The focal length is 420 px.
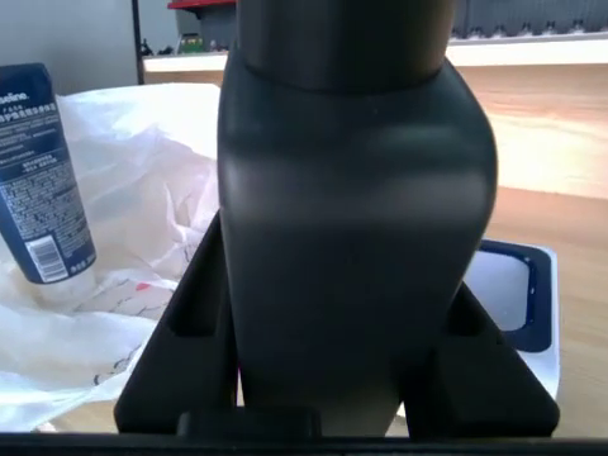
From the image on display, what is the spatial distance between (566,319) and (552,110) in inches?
11.15

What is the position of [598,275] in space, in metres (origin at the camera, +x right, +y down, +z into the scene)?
(0.257, 0.042, 0.375)

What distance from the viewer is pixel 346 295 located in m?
0.063

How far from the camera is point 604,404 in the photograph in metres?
0.255

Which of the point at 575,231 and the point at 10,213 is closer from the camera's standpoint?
the point at 10,213

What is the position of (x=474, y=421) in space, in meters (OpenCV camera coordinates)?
(0.028, 0.031, 0.069)

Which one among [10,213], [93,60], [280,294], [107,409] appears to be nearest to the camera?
[280,294]

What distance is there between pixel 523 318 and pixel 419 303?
201 mm

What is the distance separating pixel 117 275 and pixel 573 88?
0.530 metres

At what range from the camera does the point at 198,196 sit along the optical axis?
49.2cm

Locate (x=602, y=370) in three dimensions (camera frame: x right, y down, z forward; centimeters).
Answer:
(19.2, 9.2, 27.7)

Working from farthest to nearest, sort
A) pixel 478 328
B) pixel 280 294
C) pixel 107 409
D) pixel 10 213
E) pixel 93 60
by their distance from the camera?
pixel 93 60 > pixel 10 213 > pixel 107 409 > pixel 478 328 > pixel 280 294

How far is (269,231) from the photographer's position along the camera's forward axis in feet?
0.180

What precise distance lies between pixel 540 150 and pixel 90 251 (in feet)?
1.709

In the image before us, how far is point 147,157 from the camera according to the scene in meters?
0.426

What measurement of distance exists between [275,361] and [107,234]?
38.8cm

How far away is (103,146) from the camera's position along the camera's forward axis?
39.1 cm

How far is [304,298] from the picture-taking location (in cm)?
6.3

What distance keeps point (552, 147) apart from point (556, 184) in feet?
0.156

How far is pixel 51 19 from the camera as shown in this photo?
69.3cm

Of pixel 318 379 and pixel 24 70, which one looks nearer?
pixel 318 379

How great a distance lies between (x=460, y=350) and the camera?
81mm

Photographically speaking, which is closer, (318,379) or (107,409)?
(318,379)
